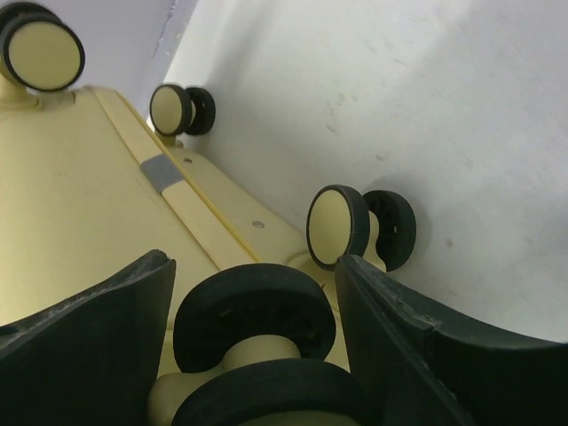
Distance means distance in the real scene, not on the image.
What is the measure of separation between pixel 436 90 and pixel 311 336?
186 millimetres

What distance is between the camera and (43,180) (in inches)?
8.57

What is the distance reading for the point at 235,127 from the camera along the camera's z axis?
393 millimetres

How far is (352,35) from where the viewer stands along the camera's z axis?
282mm

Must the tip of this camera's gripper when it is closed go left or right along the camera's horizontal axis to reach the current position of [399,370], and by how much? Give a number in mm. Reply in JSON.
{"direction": "right", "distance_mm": 37}

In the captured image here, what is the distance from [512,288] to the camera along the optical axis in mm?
219

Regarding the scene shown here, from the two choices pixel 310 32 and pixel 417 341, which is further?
pixel 310 32

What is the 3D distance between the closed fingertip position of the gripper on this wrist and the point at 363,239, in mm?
78

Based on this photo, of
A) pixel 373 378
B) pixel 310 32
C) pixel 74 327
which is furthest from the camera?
pixel 310 32

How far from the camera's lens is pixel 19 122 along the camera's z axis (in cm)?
25.4

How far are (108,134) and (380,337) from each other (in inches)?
8.99

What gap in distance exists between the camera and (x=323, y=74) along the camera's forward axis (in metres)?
0.30

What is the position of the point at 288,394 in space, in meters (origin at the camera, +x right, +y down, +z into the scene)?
(0.001, 0.040, 0.084)

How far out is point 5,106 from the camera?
259 mm

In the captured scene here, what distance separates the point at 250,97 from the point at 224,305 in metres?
0.30

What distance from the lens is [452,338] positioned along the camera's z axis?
2.66 inches

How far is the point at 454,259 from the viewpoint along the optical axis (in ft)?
0.79

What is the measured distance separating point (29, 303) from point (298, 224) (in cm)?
21.2

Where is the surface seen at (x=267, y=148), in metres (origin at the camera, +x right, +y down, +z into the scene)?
(-0.016, -0.060, 0.360)

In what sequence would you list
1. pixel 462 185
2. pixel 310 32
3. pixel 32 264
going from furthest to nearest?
pixel 310 32
pixel 462 185
pixel 32 264

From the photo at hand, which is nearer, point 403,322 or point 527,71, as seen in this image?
point 403,322

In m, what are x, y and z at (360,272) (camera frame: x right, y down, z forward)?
(0.024, 0.018, 0.121)

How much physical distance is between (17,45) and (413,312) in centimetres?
28.8

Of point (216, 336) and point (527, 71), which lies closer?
point (216, 336)

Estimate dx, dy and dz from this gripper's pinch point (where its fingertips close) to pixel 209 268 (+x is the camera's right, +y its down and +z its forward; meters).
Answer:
(-0.024, 0.009, 0.034)

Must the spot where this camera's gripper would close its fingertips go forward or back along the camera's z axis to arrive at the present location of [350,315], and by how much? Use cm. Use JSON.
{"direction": "back", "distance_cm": 2.1}
